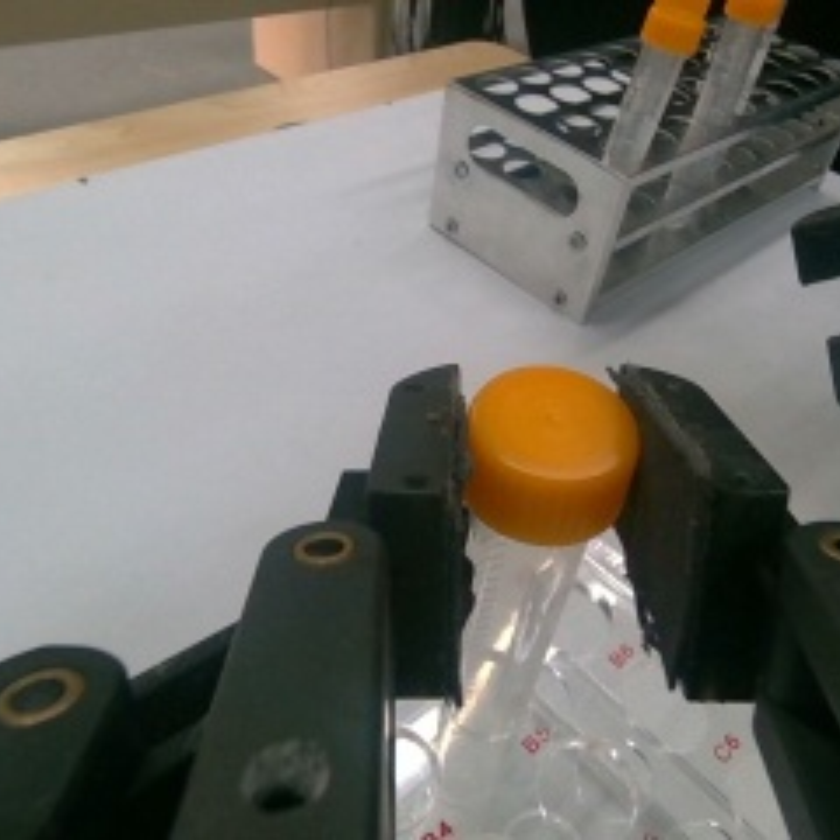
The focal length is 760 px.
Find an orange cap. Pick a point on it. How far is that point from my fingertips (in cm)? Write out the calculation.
Where the fingertips would meet: at (528, 433), depth ≈ 11.2 cm
Orange cap: at (551, 428), depth ≈ 9.4 cm
Forward = object depth - fingertip depth = 9.4 - 11.2 = -1.8 cm
Right of the fingertips ≈ 0.1 cm
Down from the fingertips ≈ -0.1 cm
Straight-line distance = √(forward² + right² + down²) = √((-1.8)² + 0.1² + (-0.1)²) = 1.8 cm
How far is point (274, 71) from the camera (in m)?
2.199
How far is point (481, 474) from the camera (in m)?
0.093
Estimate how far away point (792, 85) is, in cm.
39.6
